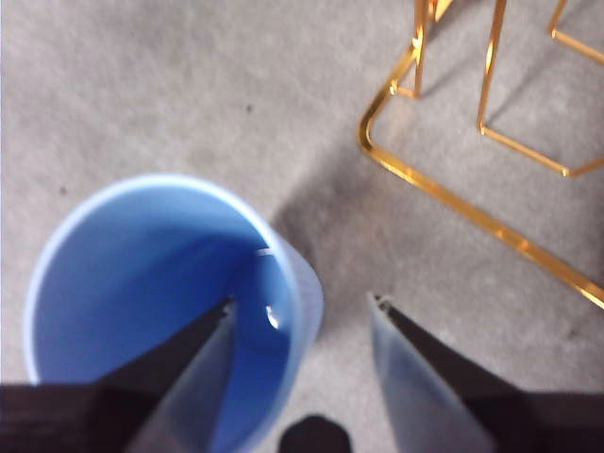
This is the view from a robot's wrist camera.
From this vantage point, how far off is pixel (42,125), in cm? That's 25.7 centimetres.
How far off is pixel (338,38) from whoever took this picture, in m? 0.224 metres from the camera.
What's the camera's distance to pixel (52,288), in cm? Pixel (52,288) sits about 12.5 centimetres away.
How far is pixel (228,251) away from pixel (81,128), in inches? Around 5.0 inches, point to point.
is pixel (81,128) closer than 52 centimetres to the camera Yes
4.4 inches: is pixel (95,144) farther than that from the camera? Yes
